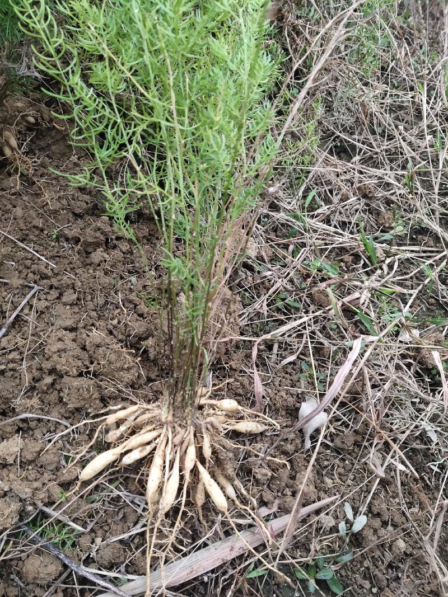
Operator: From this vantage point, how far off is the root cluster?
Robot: 0.646 meters.
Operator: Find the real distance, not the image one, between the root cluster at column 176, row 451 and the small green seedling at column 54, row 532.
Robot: 0.142 meters.
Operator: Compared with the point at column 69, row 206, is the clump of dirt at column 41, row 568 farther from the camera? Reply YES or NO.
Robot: NO.
